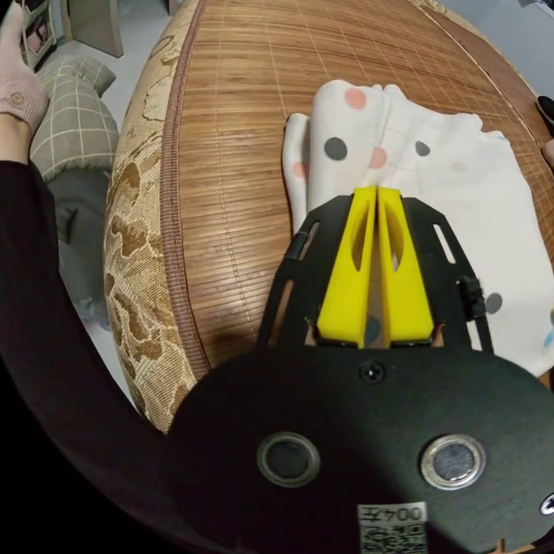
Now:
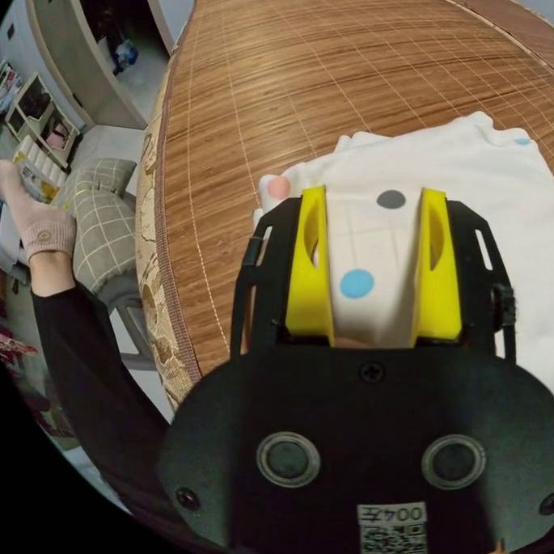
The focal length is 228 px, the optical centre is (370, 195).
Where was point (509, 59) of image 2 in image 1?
[485, 92]
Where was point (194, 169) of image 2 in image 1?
[223, 73]
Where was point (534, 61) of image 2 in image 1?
[503, 101]
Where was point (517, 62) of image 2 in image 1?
[490, 97]
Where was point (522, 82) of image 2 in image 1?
[491, 112]
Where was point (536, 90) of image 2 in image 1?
[500, 121]
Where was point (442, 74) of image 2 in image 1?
[434, 83]
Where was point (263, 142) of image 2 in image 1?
[294, 75]
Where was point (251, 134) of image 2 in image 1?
[284, 66]
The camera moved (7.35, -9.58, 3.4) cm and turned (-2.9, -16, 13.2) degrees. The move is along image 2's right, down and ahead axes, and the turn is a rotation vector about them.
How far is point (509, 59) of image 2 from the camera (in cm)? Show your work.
In image 1: (485, 92)
Lens distortion: too large to triangulate
Depth by eye ~ 46.9 cm
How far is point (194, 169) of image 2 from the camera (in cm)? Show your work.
In image 1: (223, 73)
Lens distortion: too large to triangulate
Depth by eye ~ 23.8 cm
